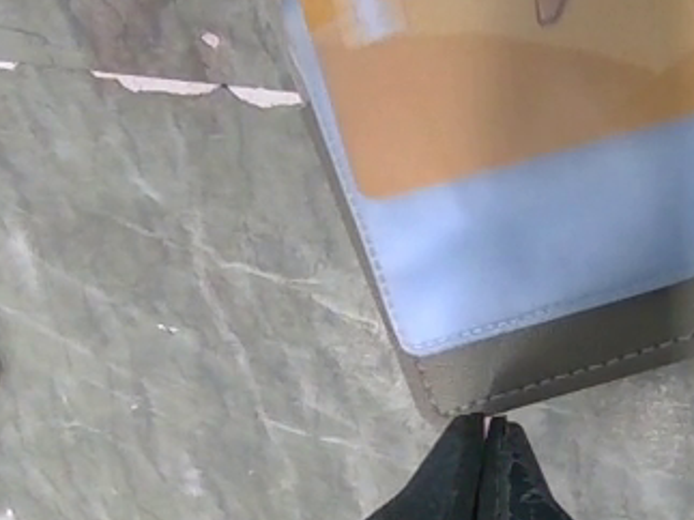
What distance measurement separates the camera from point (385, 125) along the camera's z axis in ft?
0.448

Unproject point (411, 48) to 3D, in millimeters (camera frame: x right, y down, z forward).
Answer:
(9, -29, 131)

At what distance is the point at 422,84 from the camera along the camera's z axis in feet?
0.433

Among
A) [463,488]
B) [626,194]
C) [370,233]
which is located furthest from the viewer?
[370,233]

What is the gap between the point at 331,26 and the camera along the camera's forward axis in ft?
0.436

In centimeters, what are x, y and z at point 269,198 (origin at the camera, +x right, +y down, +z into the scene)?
(-1.3, -1.1, 17.5)

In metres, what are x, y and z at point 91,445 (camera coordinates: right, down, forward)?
(-0.055, 0.041, 0.216)

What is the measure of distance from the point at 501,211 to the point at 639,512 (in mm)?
70

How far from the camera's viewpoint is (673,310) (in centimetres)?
12.8

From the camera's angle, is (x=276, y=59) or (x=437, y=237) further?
(x=276, y=59)

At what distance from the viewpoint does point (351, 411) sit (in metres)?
0.184

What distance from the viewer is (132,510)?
0.218 meters

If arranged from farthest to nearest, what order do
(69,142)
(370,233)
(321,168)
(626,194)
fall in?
1. (69,142)
2. (321,168)
3. (370,233)
4. (626,194)

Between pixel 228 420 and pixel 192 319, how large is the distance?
0.023 meters

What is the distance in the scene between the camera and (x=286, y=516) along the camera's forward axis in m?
0.200

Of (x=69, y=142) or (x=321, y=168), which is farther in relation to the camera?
(x=69, y=142)

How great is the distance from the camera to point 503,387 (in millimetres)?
144

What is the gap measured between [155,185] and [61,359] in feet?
0.165

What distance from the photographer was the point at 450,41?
0.128m

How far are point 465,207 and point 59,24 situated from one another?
0.087 metres

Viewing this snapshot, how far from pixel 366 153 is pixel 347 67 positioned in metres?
0.013

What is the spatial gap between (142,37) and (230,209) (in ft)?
0.108

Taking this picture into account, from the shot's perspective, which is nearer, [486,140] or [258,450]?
[486,140]
